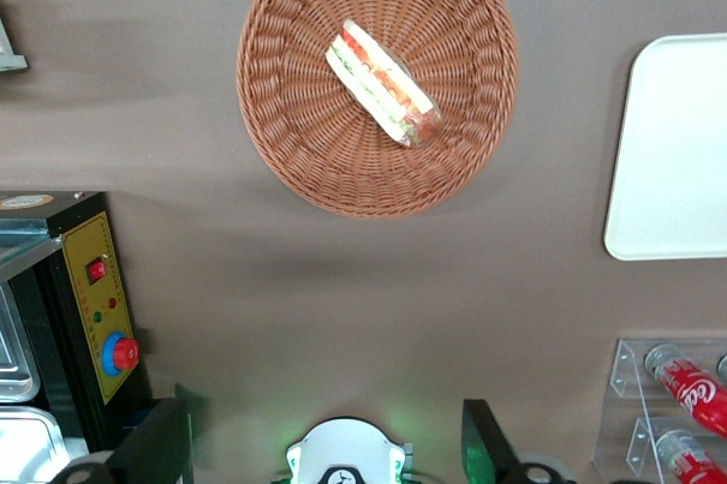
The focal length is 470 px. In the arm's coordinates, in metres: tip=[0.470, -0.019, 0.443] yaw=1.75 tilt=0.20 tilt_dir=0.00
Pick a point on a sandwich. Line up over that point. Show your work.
Sandwich: pixel (381, 84)
Going straight down, the gripper lands at: (364, 174)
Offset right in the picture: about 0.020 m
Offset up in the picture: about 0.103 m
Picture right, in the arm's axes = (cos(yaw), sin(yaw)) = (cos(1.75), sin(1.75)) = (-0.178, 0.984)
Picture up, in the arm's axes = (-sin(yaw), cos(yaw)) = (-0.984, -0.178)
Move = offset right * picture right + offset up * picture up = 0.020 * (-0.178, 0.984) + 0.103 * (-0.984, -0.178) = (-0.105, 0.001) m
New position = tip + move = (0.470, -0.019) + (-0.105, 0.001) = (0.365, -0.018) m
Length of the move = sqrt((-0.105)^2 + 0.001^2) = 0.105 m
Lined up before moving (within 0.02 m)? 0.105 >= 0.02, so no
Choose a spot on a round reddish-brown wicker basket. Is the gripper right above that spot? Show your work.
Round reddish-brown wicker basket: pixel (288, 143)
Going straight down, the gripper lands at: (364, 174)
Offset right in the picture: about -0.087 m
Offset up in the picture: about 0.038 m
Picture right, in the arm's axes = (cos(yaw), sin(yaw)) = (cos(1.75), sin(1.75)) = (-0.178, 0.984)
Picture up, in the arm's axes = (-sin(yaw), cos(yaw)) = (-0.984, -0.178)
Move = offset right * picture right + offset up * picture up = -0.087 * (-0.178, 0.984) + 0.038 * (-0.984, -0.178) = (-0.022, -0.092) m
New position = tip + move = (0.470, -0.019) + (-0.022, -0.092) = (0.448, -0.111) m
Length of the move = sqrt((-0.022)^2 + (-0.092)^2) = 0.095 m
Lined up (within 0.02 m)? 0.095 >= 0.02, so no
